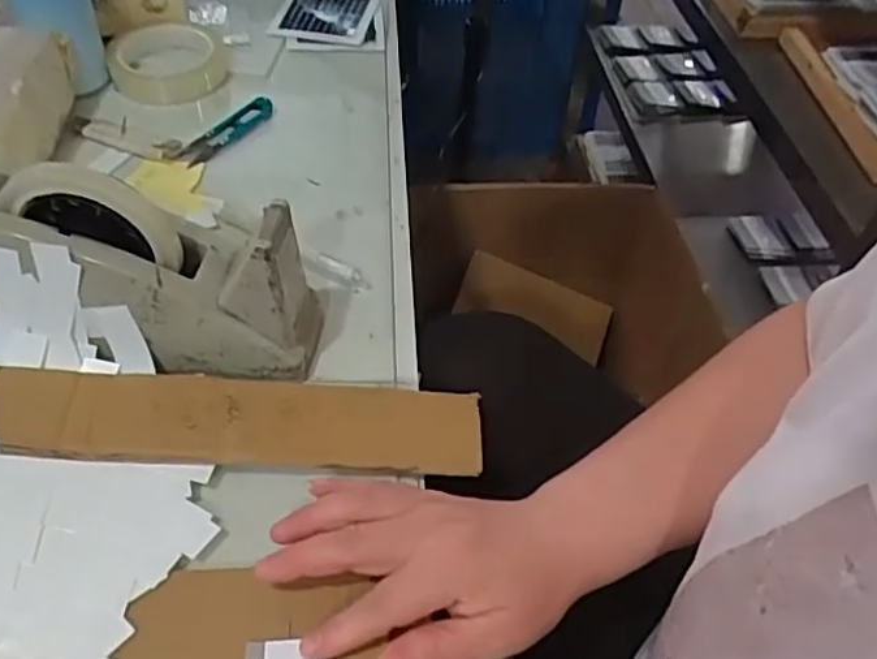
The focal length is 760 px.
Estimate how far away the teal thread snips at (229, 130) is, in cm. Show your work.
Edges: (180, 161), (271, 100)
Real size ≈ 9.2 cm
Apparent size = √((271 − 180)² + (161 − 100)²) = 110 px
Depth = focal length × real size ÷ apparent size = 760 × 9.2 ÷ 110 = 63.6 cm
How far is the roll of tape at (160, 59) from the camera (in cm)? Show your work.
Edges: (106, 63), (229, 63)
Real size ≈ 11.3 cm
Apparent size = 229 − 106 = 123 px
Depth = focal length × real size ÷ apparent size = 760 × 11.3 ÷ 123 = 69.8 cm
